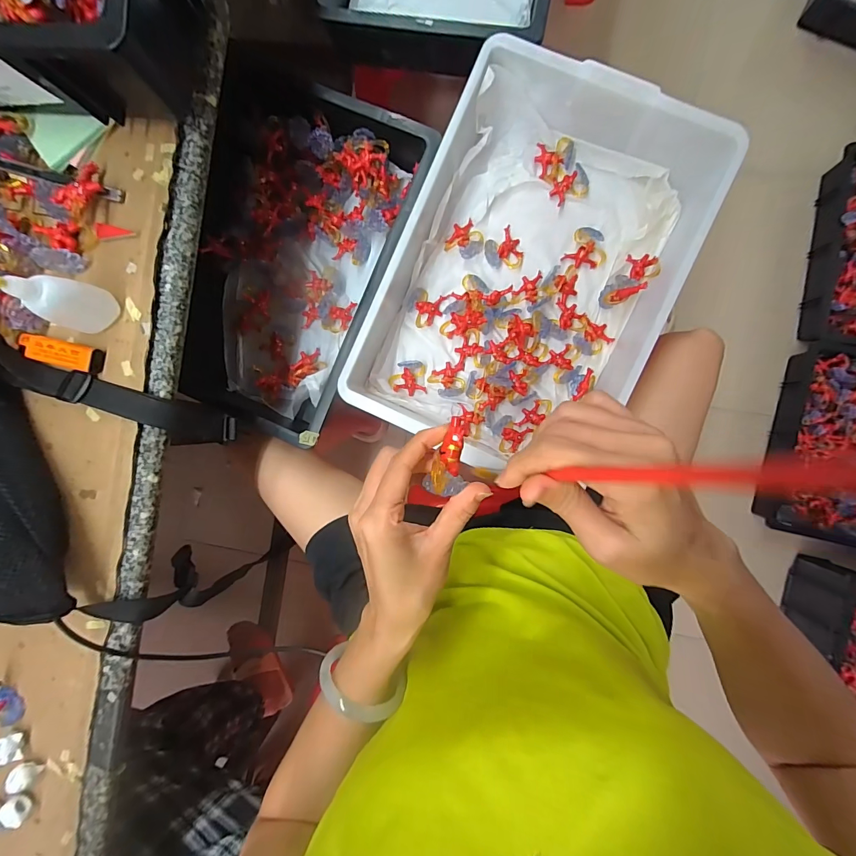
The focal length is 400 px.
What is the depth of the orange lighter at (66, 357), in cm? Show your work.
Endpoints: (17, 345), (104, 363)
Physical size ≈ 8.3 cm
Size in the image = √((104 − 17)² + (363 − 345)²) = 89 px
Distance = focal length × physical size ÷ size in the image = 400 × 8.3 ÷ 89 = 37.3 cm
